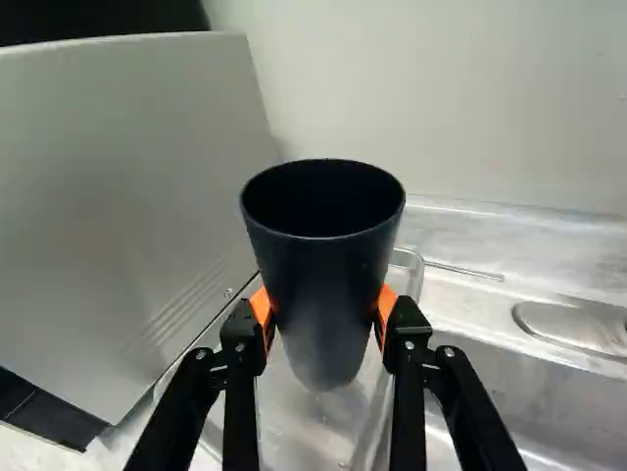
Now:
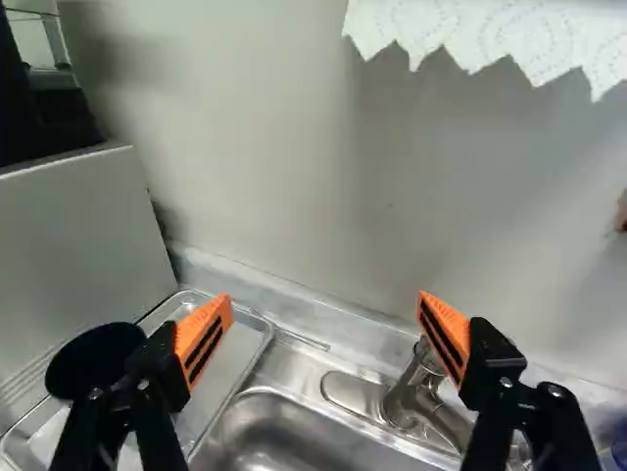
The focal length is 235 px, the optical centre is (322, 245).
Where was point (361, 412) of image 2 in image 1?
[597, 348]
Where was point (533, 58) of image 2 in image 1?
out of view
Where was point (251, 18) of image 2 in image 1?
out of view
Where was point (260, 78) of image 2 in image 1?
out of view
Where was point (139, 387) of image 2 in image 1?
on the gripper
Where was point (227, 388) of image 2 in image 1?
hidden
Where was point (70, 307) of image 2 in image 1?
[208, 234]
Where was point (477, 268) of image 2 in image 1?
out of view
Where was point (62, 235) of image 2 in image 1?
[191, 137]
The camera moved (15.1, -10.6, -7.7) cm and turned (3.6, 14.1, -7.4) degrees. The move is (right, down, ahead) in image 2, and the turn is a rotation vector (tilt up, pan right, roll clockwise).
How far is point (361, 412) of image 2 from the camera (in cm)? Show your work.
Match in image 1: (597, 348)
Lens distortion: too large to triangulate
Depth by eye ≈ 37.5 cm
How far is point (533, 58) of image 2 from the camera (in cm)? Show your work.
Match in image 1: out of view, so can't triangulate
Depth by eye ≈ 8.3 cm
